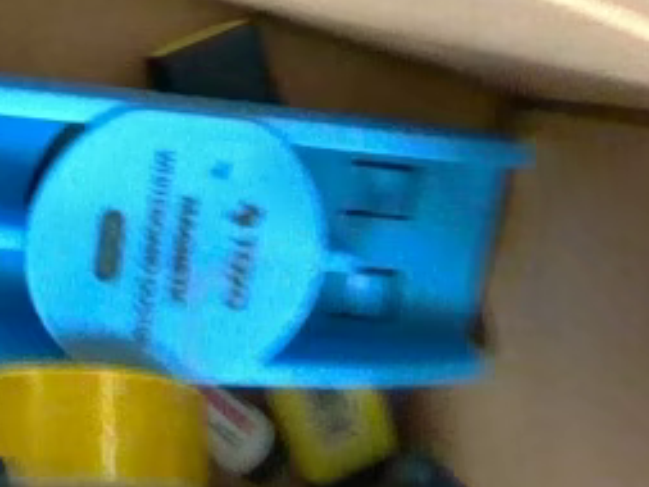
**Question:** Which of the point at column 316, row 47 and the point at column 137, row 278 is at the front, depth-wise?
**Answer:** It looks like the point at column 137, row 278 is nearer.

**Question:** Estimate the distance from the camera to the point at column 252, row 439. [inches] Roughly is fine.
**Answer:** 8 inches from the camera.

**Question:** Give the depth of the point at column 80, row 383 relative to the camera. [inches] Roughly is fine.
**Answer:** Roughly 5 inches.

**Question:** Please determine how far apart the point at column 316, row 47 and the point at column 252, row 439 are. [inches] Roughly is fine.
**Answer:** It's about 4 inches.

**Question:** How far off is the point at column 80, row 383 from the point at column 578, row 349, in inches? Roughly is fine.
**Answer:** The distance is about 4 inches.

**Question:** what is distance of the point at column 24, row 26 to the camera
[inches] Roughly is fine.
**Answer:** The point at column 24, row 26 sits about 7 inches away.

